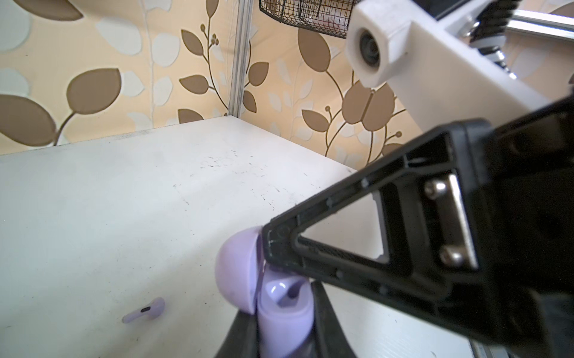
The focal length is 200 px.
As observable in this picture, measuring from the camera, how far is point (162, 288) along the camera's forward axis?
215mm

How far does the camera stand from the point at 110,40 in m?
0.405

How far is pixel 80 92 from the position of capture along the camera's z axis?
394mm

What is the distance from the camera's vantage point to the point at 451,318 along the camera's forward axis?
63 millimetres

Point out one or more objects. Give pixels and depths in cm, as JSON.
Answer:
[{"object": "lilac charging case", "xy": [284, 312], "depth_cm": 6.6}]

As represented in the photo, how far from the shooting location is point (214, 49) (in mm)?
631

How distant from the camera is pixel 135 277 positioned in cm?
21.8

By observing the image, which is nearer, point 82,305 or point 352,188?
point 352,188

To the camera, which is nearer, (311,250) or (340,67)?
(311,250)

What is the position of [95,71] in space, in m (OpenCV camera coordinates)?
(-0.384, -0.202, 0.402)

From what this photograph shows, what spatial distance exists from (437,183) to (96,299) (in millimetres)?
288

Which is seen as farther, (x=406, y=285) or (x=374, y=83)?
(x=374, y=83)

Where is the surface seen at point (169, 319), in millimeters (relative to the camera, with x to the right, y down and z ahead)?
(-114, 128, 194)

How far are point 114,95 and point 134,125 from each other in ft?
0.252

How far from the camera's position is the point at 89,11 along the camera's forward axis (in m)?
0.364

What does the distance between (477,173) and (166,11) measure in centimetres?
65.1

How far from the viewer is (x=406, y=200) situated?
8.1cm

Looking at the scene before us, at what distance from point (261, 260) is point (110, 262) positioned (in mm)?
242
